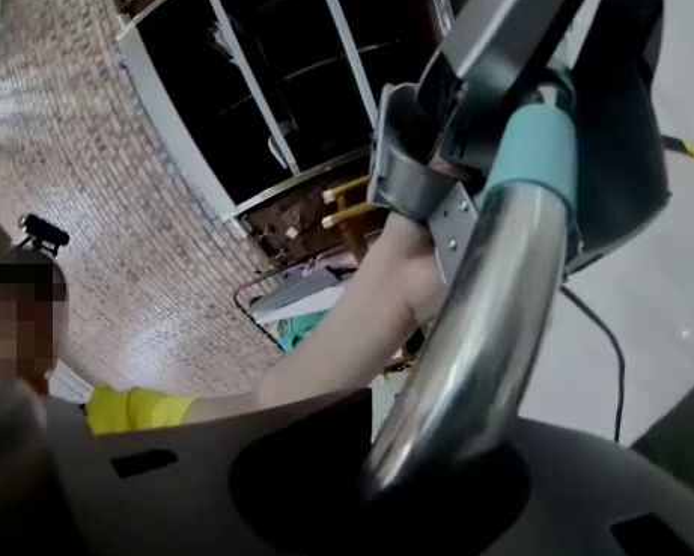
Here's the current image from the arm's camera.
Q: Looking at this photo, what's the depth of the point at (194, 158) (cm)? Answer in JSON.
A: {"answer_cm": 60.9}
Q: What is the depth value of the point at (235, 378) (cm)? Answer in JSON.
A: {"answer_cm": 219.8}
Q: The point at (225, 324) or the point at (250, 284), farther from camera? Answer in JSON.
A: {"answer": "point at (225, 324)"}
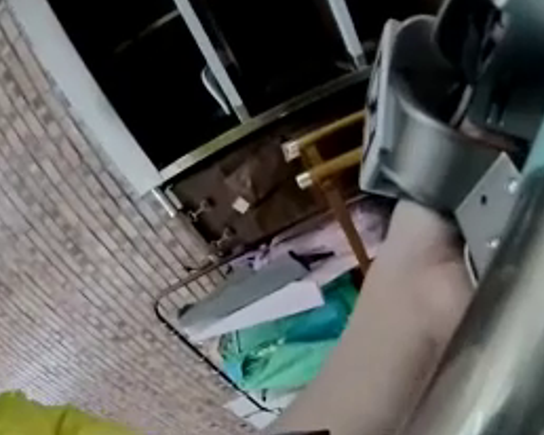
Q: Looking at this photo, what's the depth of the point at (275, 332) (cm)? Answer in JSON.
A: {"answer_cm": 122.6}
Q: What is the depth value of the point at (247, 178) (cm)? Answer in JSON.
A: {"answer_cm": 77.6}
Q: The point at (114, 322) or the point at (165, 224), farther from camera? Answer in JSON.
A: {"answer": "point at (114, 322)"}
